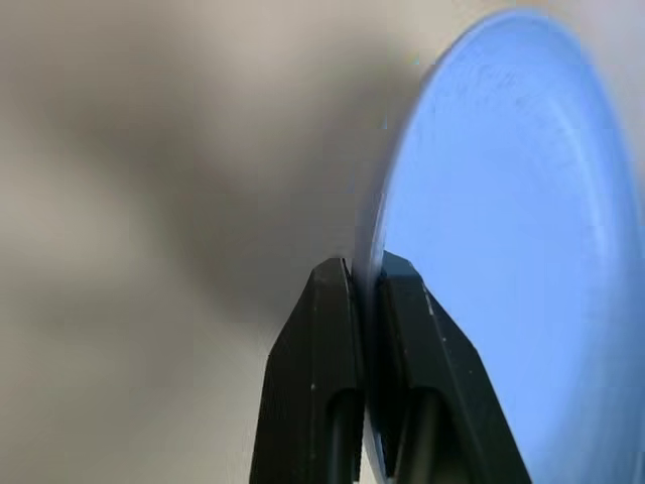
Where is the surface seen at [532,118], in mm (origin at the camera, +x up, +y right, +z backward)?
(51, 90, -165)

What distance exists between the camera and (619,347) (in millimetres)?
197

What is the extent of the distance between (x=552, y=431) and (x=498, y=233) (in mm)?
88

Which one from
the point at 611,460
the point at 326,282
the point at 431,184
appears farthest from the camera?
the point at 611,460

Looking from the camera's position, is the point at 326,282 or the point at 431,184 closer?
the point at 326,282

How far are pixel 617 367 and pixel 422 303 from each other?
0.182 metres

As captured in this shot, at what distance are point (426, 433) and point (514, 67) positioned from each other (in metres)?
0.138

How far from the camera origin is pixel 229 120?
147 mm

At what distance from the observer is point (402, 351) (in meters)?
0.065

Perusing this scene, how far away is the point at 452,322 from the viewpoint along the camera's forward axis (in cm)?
7.0

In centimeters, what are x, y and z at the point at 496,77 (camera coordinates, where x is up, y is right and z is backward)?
(5.9, 6.4, -14.2)

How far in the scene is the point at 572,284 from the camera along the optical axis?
0.634 feet

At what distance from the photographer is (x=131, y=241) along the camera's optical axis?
12.6cm

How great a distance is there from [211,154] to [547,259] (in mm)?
154

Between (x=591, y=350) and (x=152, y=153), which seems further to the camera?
(x=591, y=350)

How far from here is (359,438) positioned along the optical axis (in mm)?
65

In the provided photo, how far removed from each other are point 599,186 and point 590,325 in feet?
0.227

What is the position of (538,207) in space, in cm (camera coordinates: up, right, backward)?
(1.6, 9.9, -17.8)

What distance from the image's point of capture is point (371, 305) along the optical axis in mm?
77

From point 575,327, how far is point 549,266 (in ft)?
0.118

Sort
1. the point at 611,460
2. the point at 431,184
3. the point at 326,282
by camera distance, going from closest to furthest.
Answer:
the point at 326,282 < the point at 431,184 < the point at 611,460

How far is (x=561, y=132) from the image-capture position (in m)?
0.177

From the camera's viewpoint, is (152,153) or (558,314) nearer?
(152,153)
